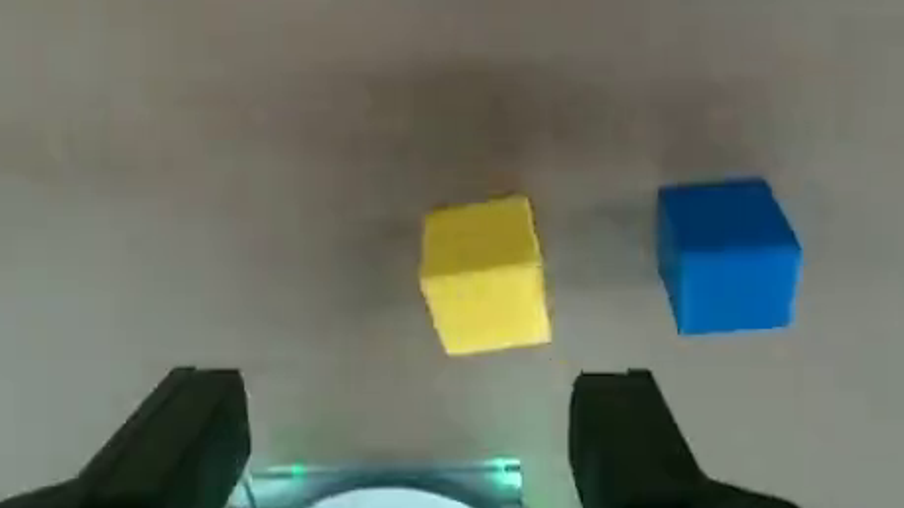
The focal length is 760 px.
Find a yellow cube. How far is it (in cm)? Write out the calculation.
Pixel: (481, 272)
Opposite edges: (472, 204), (492, 350)
Size in the image = √((492 - 472)² + (350 - 204)²) = 147 px
Physical size ≈ 6.8 cm
Distance from the camera = focal length × physical size / size in the image = 760 × 6.8 / 147 = 35.2 cm
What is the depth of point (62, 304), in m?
0.41
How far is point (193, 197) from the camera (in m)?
0.37
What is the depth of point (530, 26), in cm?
31.7
